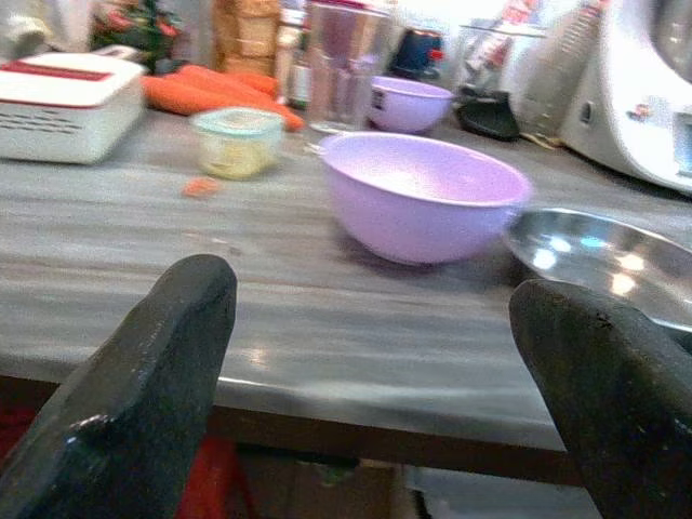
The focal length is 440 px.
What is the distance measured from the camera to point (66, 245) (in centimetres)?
26.5

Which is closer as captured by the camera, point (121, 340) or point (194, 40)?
point (121, 340)

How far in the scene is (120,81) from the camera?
403 millimetres

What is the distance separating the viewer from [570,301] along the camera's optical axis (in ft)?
0.276

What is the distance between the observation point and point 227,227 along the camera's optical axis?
314mm

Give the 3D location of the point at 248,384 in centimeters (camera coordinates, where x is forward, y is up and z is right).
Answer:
(19.7, -5.6, -4.5)

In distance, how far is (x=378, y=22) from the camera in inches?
16.77

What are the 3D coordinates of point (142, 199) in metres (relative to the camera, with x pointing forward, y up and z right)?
(0.333, 0.046, -0.157)

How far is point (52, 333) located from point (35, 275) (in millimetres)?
53

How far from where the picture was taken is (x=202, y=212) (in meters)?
0.328

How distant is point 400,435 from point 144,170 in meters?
0.312

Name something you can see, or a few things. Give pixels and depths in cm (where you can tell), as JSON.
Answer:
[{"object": "small lidded tub", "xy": [234, 141], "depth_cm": 36.9}, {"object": "steel dish", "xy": [606, 254], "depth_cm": 32.9}, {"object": "lilac bowl", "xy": [418, 193]}]

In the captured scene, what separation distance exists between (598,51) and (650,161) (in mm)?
181

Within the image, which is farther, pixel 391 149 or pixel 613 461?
pixel 391 149

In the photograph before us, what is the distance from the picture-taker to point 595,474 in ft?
0.240

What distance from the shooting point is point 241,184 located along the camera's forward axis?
385 mm

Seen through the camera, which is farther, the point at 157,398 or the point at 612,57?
the point at 612,57

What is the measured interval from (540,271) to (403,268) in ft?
0.282
